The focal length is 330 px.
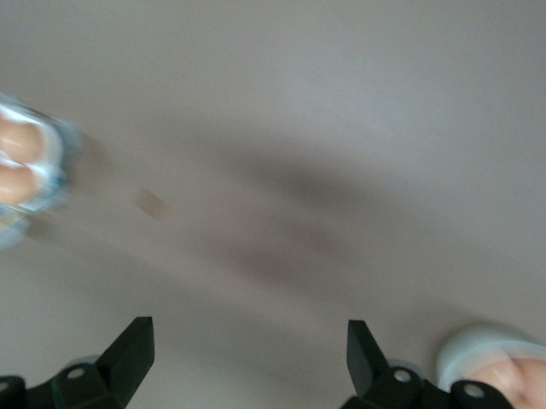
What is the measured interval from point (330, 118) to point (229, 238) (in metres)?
0.16

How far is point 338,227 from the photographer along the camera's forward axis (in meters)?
0.33

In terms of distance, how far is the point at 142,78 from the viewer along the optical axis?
1.069 feet

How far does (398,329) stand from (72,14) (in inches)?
18.03

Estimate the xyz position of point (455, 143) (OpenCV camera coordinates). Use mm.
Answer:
(162, -56, 296)

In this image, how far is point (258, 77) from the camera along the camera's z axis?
1.015 feet

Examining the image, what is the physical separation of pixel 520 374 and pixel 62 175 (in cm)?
48.7

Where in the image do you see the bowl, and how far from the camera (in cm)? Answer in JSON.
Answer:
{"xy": [486, 362], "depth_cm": 28.2}

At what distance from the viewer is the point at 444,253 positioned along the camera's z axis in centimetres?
31.7

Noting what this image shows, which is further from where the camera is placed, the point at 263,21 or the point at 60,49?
the point at 60,49

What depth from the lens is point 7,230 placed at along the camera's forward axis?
0.37m

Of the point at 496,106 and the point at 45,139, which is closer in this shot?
the point at 496,106

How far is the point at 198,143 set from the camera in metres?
0.33

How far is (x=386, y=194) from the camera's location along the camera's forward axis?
1.031ft

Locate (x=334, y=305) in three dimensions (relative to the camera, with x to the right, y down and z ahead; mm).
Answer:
(63, 105, 346)

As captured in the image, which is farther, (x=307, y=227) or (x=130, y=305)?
(x=130, y=305)

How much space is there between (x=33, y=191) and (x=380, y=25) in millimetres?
373

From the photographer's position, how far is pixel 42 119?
339 millimetres
